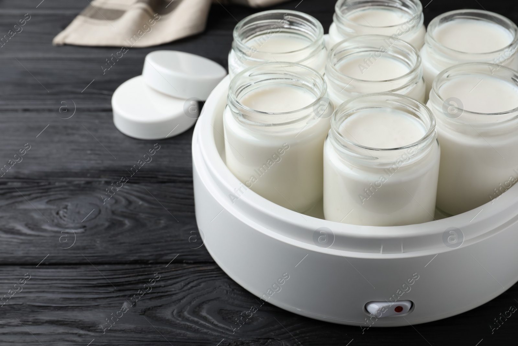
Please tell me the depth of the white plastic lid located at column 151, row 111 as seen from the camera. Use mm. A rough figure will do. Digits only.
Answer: 622
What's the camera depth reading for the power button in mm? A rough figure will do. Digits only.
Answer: 450
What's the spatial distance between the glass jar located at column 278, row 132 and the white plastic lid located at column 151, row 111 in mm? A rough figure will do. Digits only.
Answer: 202
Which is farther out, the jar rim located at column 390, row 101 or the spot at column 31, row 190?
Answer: spot at column 31, row 190
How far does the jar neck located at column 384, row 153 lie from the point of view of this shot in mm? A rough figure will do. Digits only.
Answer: 417
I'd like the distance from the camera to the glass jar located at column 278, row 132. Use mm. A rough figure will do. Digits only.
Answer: 446
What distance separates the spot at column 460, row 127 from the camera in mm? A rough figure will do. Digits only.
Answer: 441
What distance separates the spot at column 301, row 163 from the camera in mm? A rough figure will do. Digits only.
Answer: 458
